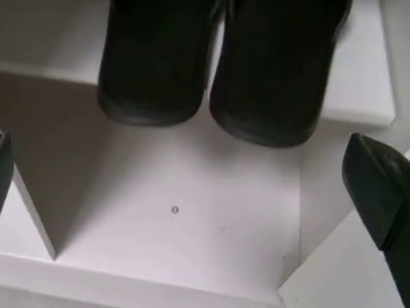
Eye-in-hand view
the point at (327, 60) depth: 0.298 metres
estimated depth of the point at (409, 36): 0.300 metres
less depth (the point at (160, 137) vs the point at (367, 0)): the point at (367, 0)
